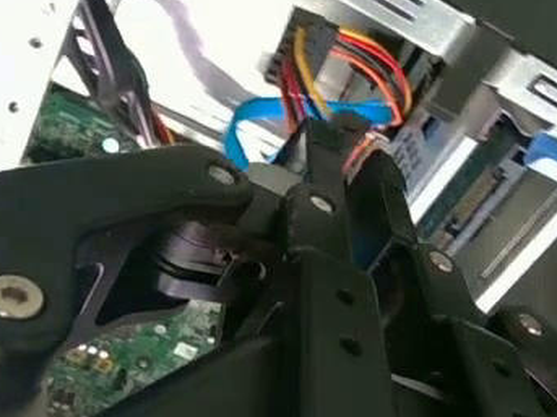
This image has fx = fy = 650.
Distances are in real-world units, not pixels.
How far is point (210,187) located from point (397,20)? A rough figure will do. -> 0.07 metres
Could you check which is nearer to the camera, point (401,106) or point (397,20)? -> Point (397,20)
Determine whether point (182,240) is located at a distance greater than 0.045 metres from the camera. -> Yes
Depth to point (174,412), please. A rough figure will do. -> 0.07 metres
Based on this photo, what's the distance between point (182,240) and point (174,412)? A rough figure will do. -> 0.04 metres
